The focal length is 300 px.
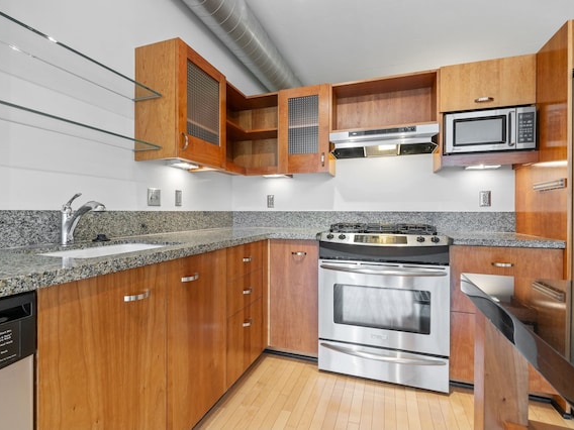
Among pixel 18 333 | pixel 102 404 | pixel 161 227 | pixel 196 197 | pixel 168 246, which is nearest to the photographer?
pixel 18 333

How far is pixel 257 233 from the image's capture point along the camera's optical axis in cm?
217

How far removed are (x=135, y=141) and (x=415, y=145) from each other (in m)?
1.96

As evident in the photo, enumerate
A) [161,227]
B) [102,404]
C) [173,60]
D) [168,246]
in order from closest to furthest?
1. [102,404]
2. [168,246]
3. [173,60]
4. [161,227]

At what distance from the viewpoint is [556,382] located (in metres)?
0.45

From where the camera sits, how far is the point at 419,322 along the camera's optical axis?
76.3 inches

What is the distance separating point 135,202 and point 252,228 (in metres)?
1.20

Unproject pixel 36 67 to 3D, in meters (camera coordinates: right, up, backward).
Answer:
(-1.10, 0.65, -1.28)

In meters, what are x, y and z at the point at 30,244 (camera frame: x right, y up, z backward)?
(-1.10, -0.13, -1.26)

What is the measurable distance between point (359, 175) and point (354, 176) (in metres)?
0.04

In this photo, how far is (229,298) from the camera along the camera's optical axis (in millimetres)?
1726

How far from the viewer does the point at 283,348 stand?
2256mm

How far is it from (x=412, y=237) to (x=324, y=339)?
0.92 metres

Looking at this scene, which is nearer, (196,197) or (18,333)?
(18,333)

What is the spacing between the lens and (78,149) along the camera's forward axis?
4.81 ft

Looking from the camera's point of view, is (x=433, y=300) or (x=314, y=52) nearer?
(x=433, y=300)

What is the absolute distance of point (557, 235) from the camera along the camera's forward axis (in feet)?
5.90

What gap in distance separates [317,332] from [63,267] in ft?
5.71

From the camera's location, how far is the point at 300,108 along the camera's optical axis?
2512mm

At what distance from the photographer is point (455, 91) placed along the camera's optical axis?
7.03ft

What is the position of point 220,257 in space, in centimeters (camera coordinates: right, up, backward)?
(-36, -23, -163)

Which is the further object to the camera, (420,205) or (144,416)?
(420,205)

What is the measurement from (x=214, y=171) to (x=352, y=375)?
186 centimetres
